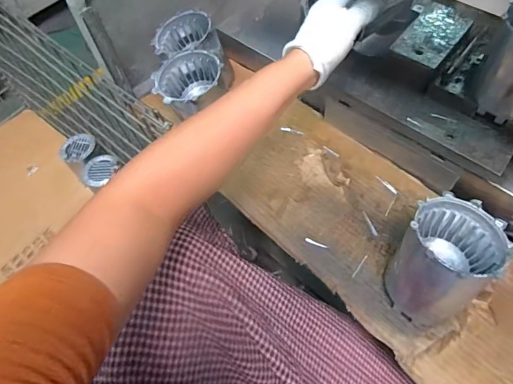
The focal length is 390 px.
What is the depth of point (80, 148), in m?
0.983
